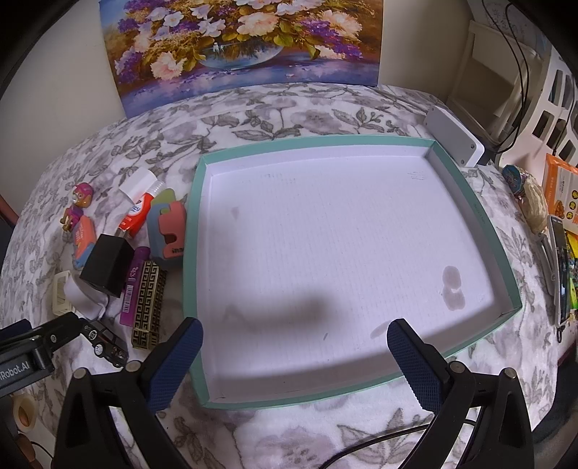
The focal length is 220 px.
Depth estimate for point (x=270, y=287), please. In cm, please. 17.2 cm or so.
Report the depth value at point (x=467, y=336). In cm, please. 14.4 cm.
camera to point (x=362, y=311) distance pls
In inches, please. 6.3 in.
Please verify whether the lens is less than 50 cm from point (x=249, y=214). yes
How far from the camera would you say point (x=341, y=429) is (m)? That's 0.123 m.
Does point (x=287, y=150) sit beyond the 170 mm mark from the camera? yes
